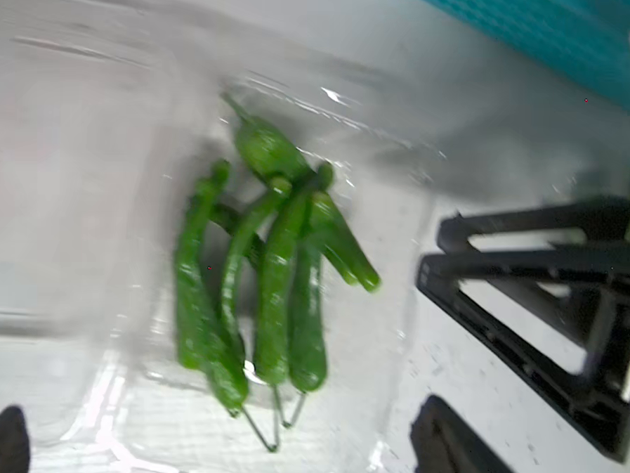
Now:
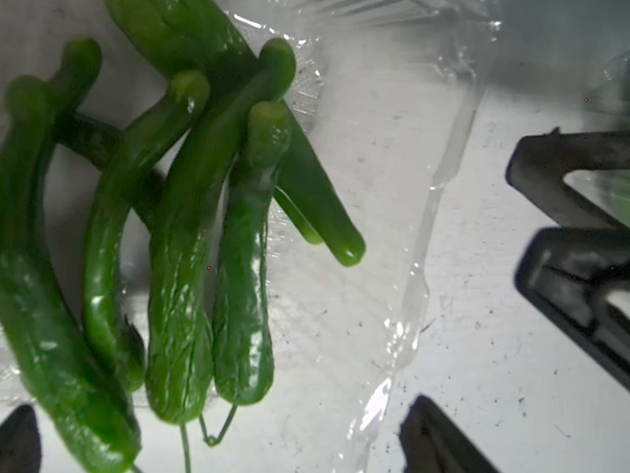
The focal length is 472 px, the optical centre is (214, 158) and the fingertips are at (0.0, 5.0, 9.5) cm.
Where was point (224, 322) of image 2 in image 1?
[296, 331]
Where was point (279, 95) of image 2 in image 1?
[325, 189]
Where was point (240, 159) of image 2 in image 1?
[304, 224]
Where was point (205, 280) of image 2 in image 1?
[285, 298]
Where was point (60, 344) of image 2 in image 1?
[211, 318]
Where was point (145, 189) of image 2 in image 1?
[253, 244]
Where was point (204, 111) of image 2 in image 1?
[286, 200]
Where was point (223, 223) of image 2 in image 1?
[295, 264]
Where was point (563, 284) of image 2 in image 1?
[438, 282]
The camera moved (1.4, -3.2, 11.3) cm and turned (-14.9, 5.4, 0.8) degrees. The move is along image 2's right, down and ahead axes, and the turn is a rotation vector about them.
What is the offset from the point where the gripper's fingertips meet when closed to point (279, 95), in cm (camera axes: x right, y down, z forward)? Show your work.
Match in image 1: (325, 189)
Lens distortion: small, but non-square pixels can throw off triangulation
Depth by eye: about 12.6 cm
Right of the camera = (x - centre x) * depth / focal length = (279 - 214) * 12.6 / 472 = 1.7 cm
Down from the camera = (y - centre y) * depth / focal length = (95 - 158) * 12.6 / 472 = -1.7 cm
From the fingertips = (right, down, depth) - fingertips = (1.7, -1.7, 12.6) - (0.0, 5.0, 9.5) = (1.7, -6.7, 3.1) cm
Would closing now pinch that exact spot? no
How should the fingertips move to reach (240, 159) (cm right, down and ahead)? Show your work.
Match in image 1: (304, 224)
Lens distortion: small, but non-square pixels can throw off triangulation
Depth by eye: about 12.1 cm
Right of the camera = (x - centre x) * depth / focal length = (240 - 214) * 12.1 / 472 = 0.7 cm
Down from the camera = (y - centre y) * depth / focal length = (159 - 158) * 12.1 / 472 = 0.0 cm
From the fingertips = (right, down, depth) - fingertips = (0.7, 0.0, 12.1) - (0.0, 5.0, 9.5) = (0.7, -5.0, 2.6) cm
Would closing now pinch that exact spot? no
